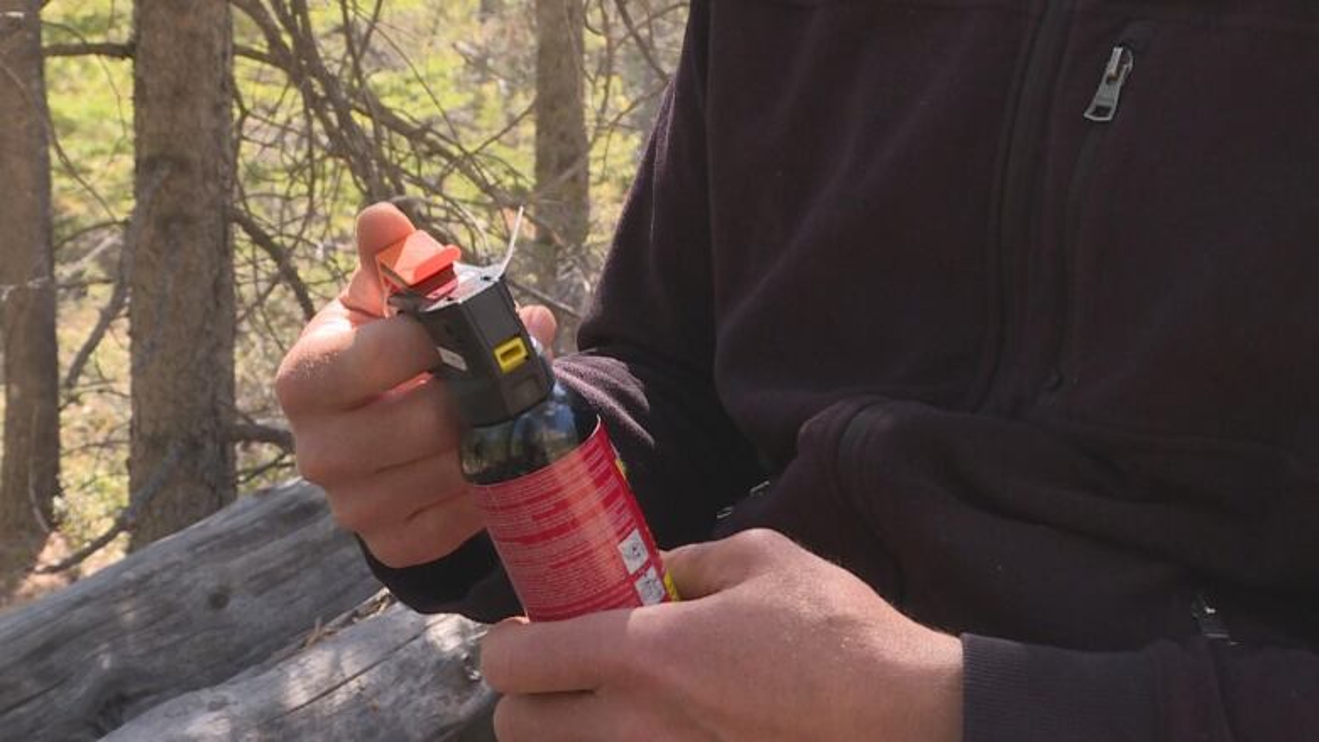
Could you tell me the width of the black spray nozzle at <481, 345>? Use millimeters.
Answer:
36
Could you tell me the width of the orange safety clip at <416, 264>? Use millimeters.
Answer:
23
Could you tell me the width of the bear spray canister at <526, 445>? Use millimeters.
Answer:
52
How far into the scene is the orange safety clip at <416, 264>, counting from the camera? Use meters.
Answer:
0.777
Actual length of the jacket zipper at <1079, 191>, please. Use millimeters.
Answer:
143
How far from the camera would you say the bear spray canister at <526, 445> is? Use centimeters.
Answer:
75.8
